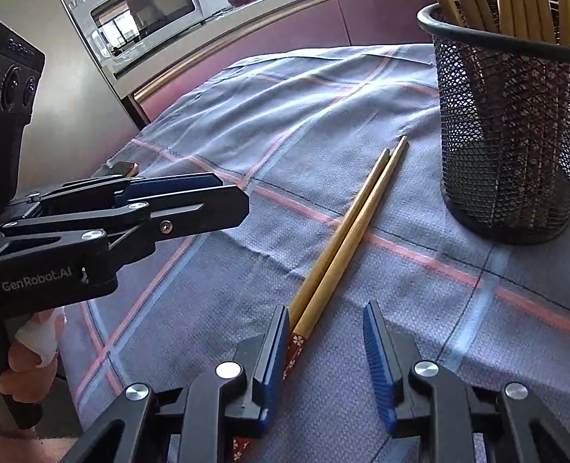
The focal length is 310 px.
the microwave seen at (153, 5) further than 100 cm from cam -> No.
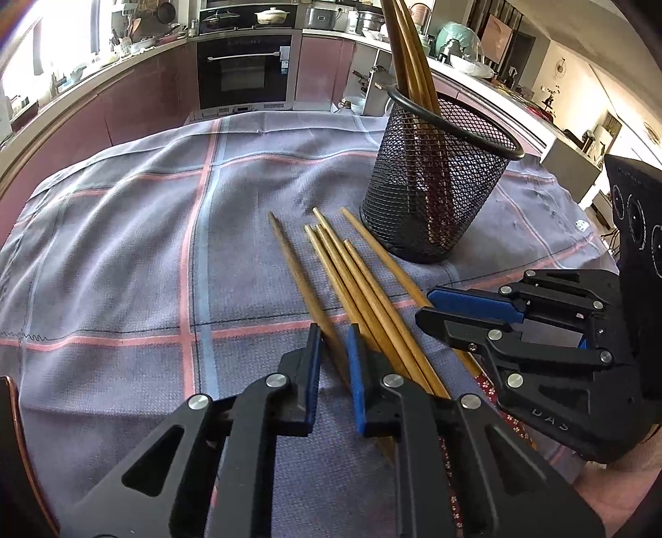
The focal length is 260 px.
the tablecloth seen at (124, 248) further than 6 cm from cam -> Yes.
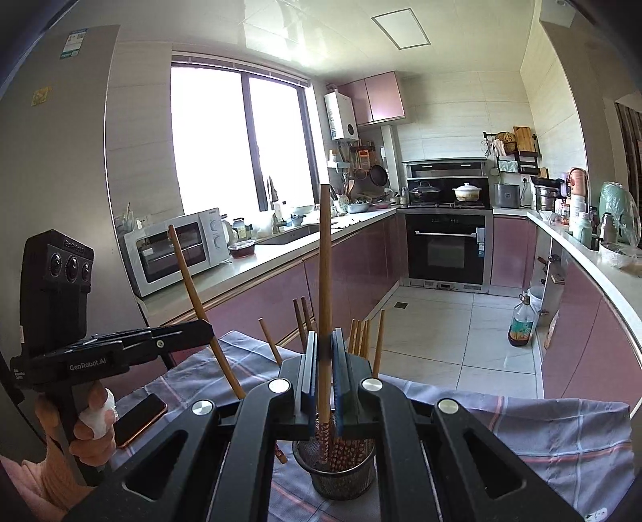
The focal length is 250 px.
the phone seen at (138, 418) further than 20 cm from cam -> Yes.
